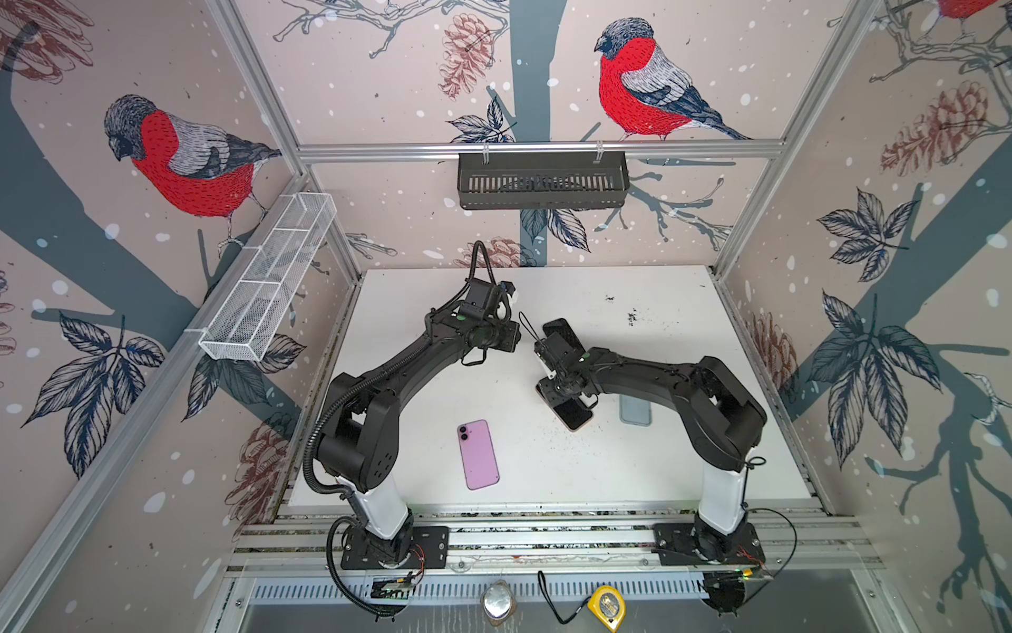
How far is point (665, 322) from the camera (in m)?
1.107
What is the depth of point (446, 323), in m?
0.650
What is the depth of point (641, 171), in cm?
102.0
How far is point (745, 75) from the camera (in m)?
0.838
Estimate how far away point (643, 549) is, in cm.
76.0
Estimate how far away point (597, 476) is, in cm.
84.6
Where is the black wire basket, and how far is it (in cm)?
(484, 182), 95.8 cm
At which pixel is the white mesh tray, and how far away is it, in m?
(240, 329), 0.711 m
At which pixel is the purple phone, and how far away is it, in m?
(479, 464), 0.855 m
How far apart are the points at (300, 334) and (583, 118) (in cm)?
89.7
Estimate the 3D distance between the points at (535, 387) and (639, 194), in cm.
60.7
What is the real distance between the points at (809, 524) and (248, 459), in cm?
116.5
